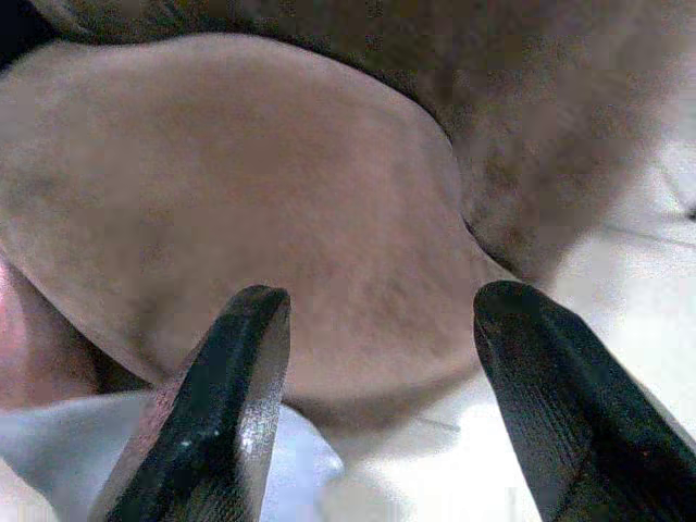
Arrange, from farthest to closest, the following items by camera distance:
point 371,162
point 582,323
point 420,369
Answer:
point 371,162
point 420,369
point 582,323

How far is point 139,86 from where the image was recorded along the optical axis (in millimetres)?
570

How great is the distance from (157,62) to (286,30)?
212 millimetres

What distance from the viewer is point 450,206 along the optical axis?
0.538 meters

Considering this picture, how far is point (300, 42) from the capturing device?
0.708 m

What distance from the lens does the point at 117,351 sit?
444 mm

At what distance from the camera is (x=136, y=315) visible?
0.426 metres

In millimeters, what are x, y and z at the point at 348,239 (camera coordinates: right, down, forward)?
(2, -20, 467)

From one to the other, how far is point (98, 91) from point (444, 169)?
45.8 centimetres

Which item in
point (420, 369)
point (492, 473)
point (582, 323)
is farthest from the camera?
point (492, 473)

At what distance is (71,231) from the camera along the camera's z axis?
457 mm

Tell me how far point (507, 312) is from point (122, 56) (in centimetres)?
72.4

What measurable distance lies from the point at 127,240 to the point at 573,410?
464mm

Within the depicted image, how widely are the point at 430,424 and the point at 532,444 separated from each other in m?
0.738

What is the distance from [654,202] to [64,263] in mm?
1249

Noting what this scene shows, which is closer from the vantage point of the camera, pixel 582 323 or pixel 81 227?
pixel 582 323

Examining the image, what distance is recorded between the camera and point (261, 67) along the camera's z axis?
2.103 feet

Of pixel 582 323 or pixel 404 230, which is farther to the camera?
pixel 404 230

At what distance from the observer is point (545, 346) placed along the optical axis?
71mm

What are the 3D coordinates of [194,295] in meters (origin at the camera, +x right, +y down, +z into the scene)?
(-0.148, 0.036, 0.426)

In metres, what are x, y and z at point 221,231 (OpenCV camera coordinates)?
(-0.129, -0.028, 0.453)

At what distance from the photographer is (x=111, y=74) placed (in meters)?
0.590

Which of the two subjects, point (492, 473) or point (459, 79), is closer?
point (459, 79)
